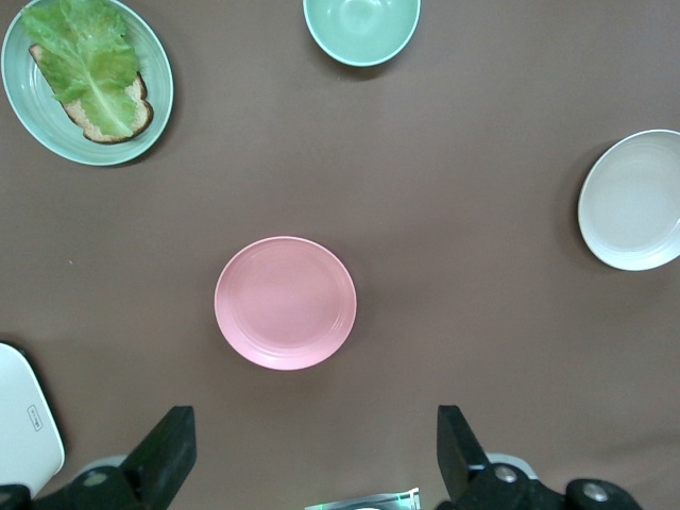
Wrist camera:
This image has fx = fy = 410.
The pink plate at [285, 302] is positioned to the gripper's left.
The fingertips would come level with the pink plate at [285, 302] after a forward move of 43.5 centimeters.
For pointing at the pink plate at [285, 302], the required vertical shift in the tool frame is down.
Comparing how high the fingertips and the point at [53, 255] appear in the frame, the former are lower.
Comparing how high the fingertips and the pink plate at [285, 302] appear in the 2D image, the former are lower.
